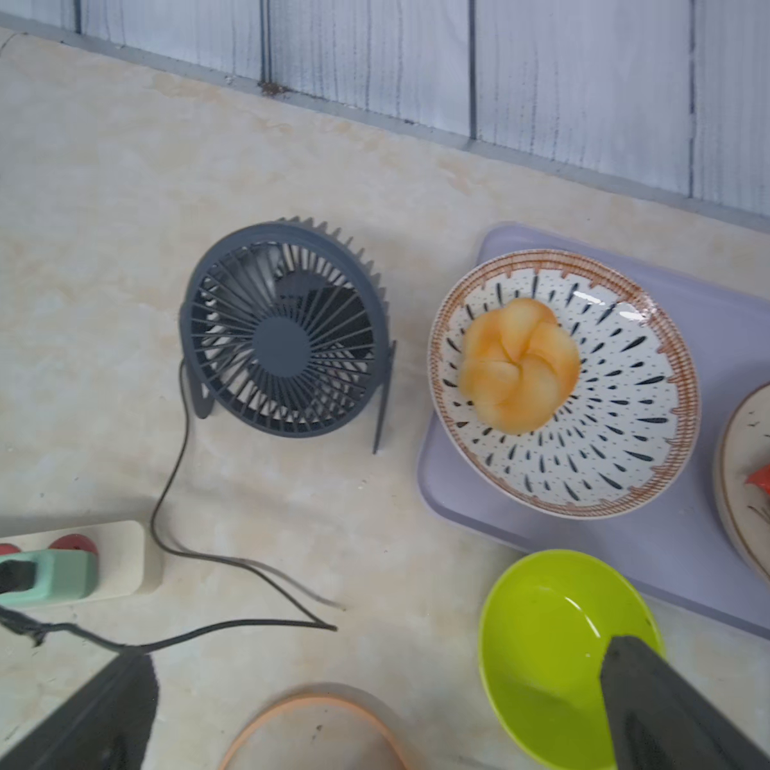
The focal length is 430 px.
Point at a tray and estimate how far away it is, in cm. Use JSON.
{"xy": [683, 554], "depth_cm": 31.8}
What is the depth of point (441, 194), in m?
0.420
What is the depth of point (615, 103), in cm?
38.4
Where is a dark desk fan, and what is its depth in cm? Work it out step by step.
Location: (288, 334)
Edge pixels: (181, 307), (394, 344)
Span in pixels = sqrt((394 - 181)^2 + (344 - 307)^2) = 216 px
True span ≈ 13.2 cm
Distance from the camera = focal length * true span / span in pixels = 430 * 13.2 / 216 = 26.3 cm
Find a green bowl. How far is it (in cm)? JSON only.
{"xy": [548, 634], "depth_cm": 29.2}
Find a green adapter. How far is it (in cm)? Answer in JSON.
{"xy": [52, 575], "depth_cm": 23.4}
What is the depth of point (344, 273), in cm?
24.1
